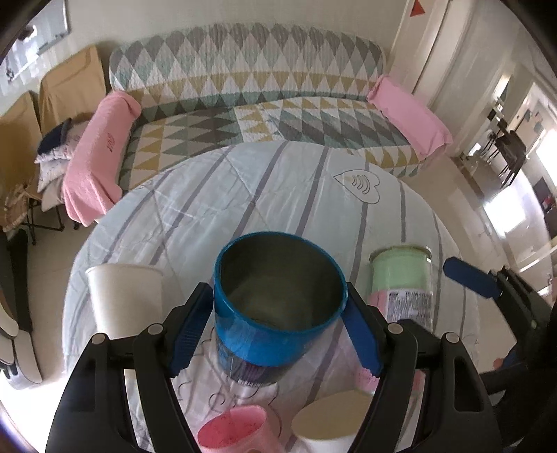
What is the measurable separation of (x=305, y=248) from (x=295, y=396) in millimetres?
139

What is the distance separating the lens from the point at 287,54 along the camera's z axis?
0.814 m

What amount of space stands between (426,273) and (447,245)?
0.148 meters

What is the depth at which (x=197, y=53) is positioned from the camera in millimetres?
687

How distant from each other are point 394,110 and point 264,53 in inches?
31.56

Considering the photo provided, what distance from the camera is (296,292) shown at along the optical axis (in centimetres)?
13.1

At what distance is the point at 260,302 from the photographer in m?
0.135

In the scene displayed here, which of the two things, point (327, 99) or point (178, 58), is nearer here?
point (178, 58)

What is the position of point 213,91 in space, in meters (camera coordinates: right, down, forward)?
(-0.291, -0.673, 0.856)

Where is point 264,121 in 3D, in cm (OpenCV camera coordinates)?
(-4.0, -48.1, 86.8)

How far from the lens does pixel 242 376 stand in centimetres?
11.9

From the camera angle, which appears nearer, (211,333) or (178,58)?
(211,333)

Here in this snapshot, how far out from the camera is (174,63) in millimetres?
680

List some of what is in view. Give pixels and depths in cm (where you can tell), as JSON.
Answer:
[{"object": "patterned sofa", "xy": [261, 115], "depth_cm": 89.1}, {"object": "pink cup", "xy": [233, 432]}, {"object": "round table", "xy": [244, 195], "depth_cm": 24.0}, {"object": "blue cup", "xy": [279, 335], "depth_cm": 8.1}, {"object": "cream cup", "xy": [331, 422]}, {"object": "white paper cup", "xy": [122, 296], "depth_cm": 11.9}]

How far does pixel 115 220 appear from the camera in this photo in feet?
0.684

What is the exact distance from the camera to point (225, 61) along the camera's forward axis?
2.508ft

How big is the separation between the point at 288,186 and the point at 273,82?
3.154 feet

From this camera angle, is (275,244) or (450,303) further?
(450,303)
